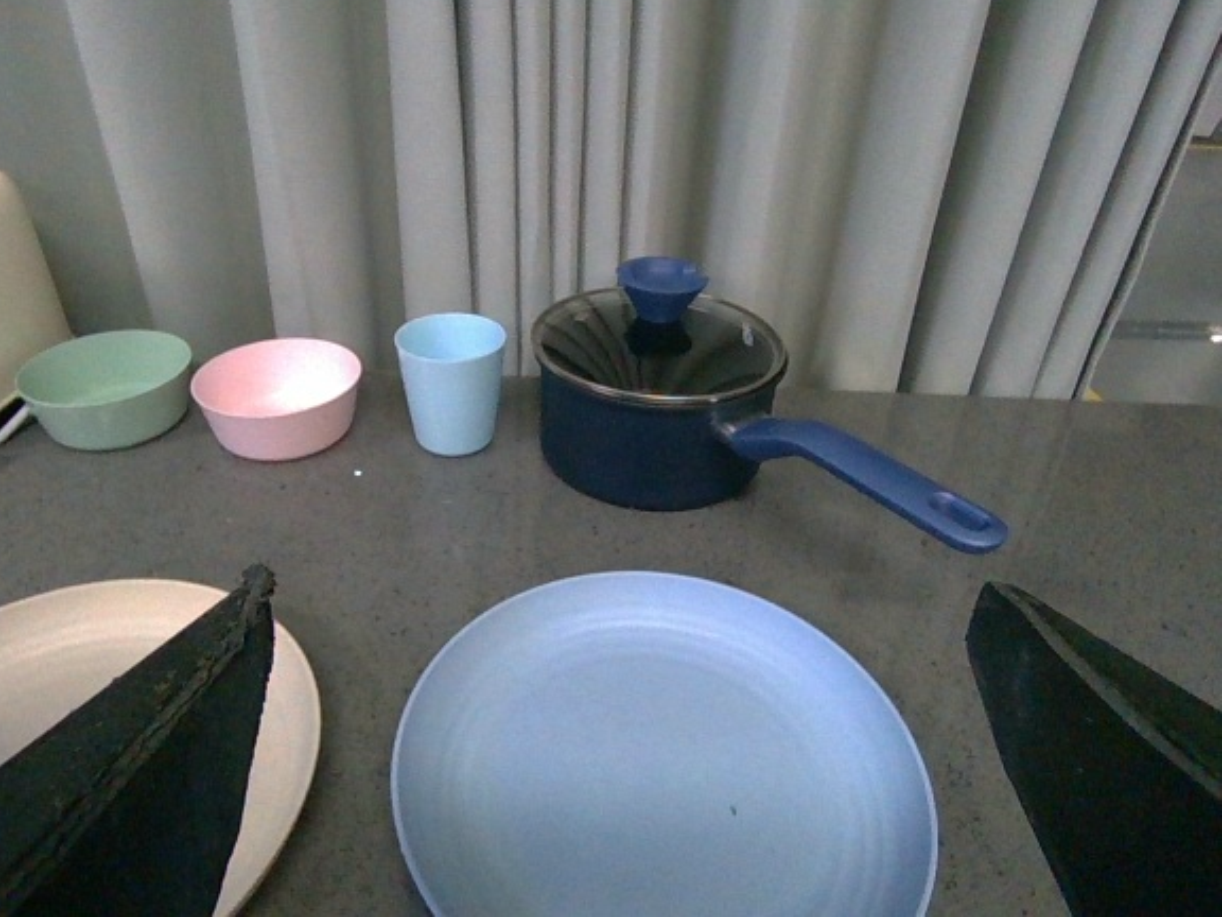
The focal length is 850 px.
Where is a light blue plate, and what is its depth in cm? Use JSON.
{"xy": [658, 771], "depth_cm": 37.6}
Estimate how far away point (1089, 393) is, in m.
0.71
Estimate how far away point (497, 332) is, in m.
0.61
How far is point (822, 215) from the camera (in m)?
0.67
